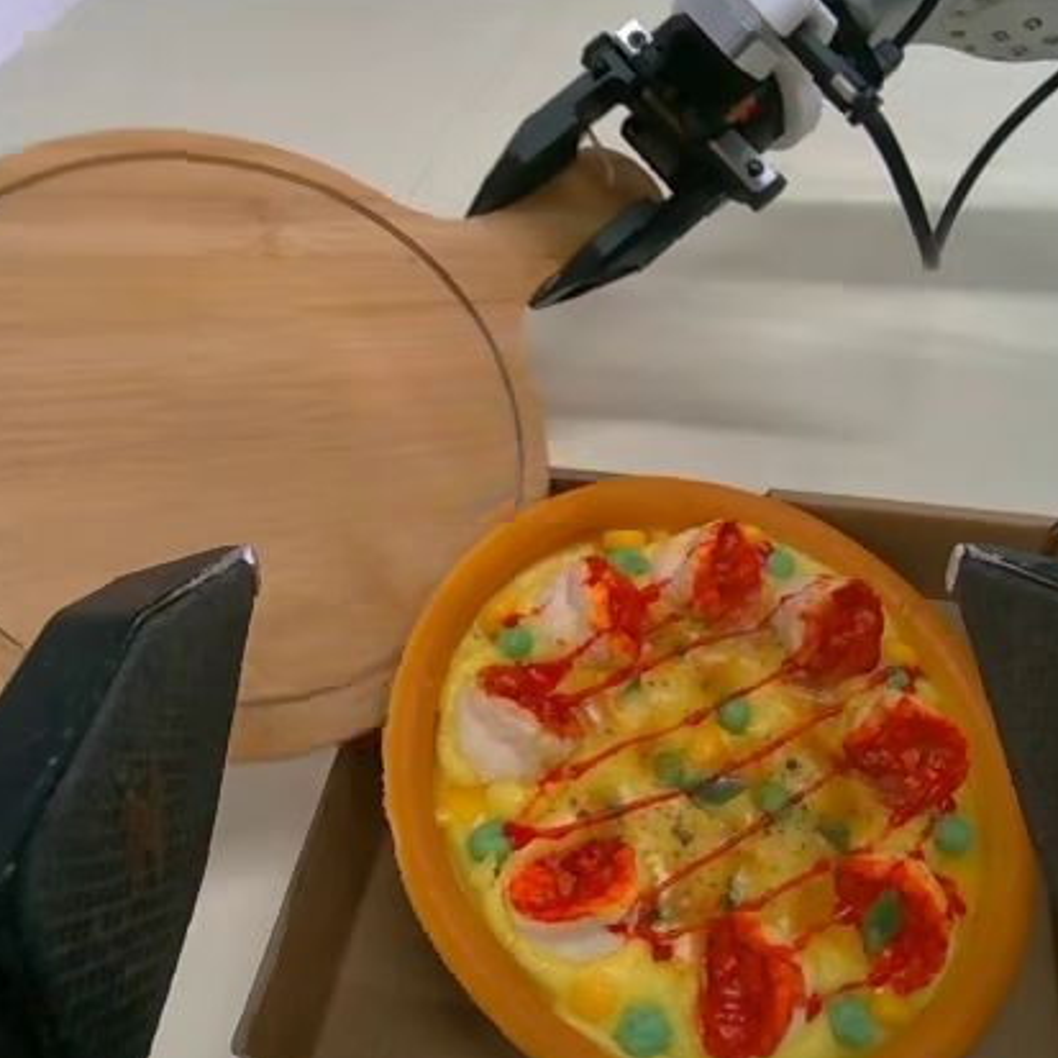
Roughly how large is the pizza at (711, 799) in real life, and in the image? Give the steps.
Physical size ≈ 14.3 cm
Edges: (547, 558), (879, 1045)
Size in pixels = √((879 - 547)² + (1045 - 558)²) = 589 px
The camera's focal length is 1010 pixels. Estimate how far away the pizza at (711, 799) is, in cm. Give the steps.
Distance = focal length · physical size / size in pixels = 1010 · 14.3 / 589 = 24.5 cm
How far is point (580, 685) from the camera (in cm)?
26.8
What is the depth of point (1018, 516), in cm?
30.2
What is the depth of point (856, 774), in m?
0.256
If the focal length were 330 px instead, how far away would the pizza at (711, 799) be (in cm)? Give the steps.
Distance = focal length · physical size / size in pixels = 330 · 14.3 / 589 = 8.0 cm
